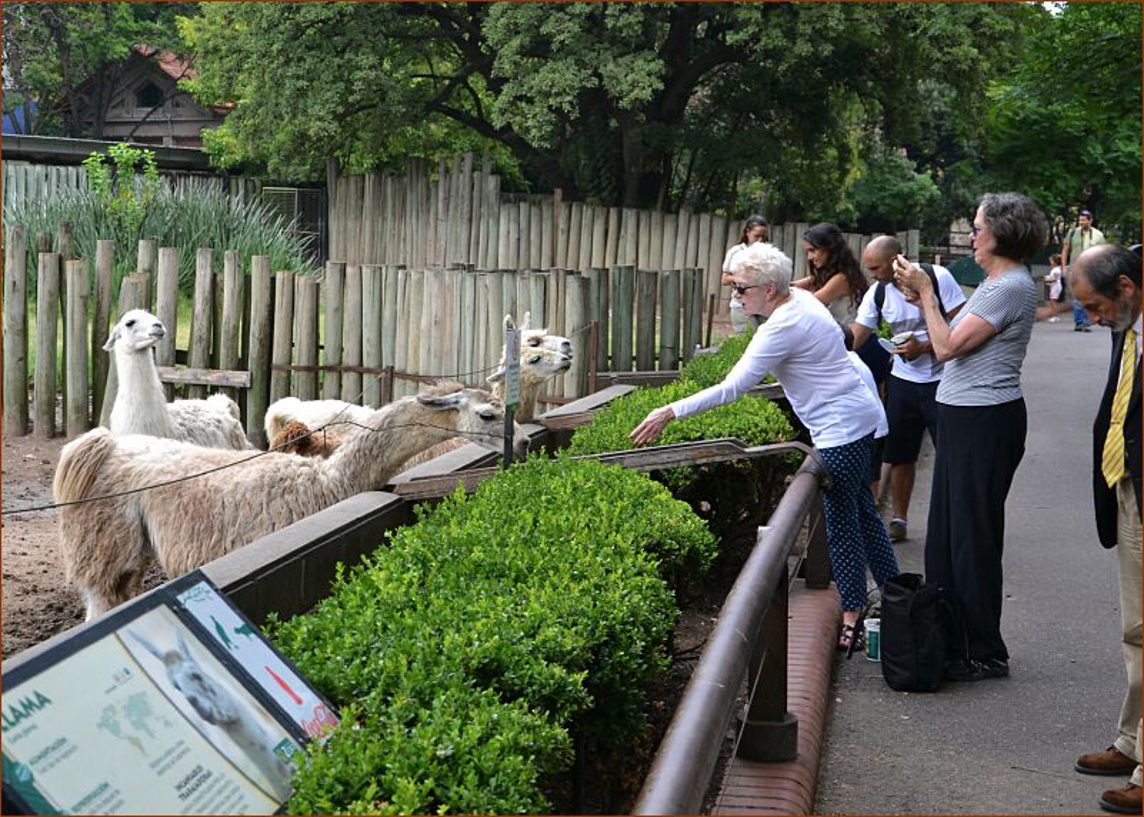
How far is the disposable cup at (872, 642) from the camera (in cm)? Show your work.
Edges: (872, 617), (872, 662)
Real span ≈ 21.0 cm
Apparent span = 662 - 617 = 45 px
Focal length ≈ 1350 px
Distance = focal length · real span / apparent span = 1350 · 21.0 / 45 = 630.0 cm
